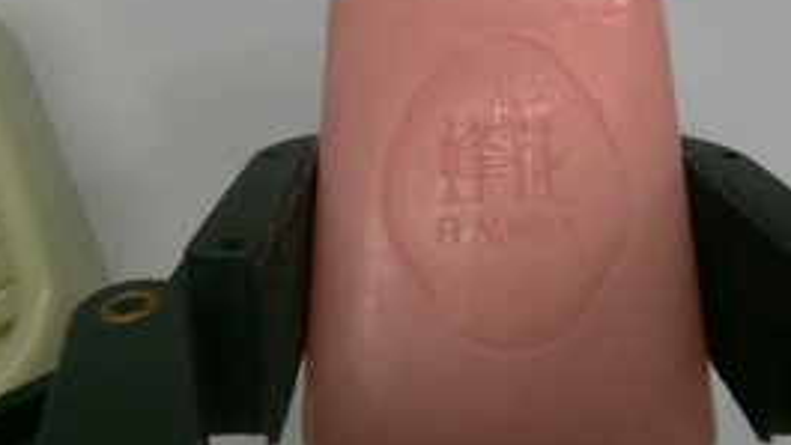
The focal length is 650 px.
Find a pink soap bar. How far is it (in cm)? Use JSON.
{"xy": [508, 371], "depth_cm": 7.0}
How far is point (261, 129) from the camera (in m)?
0.18
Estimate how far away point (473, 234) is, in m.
0.07
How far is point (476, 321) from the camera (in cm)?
7.1
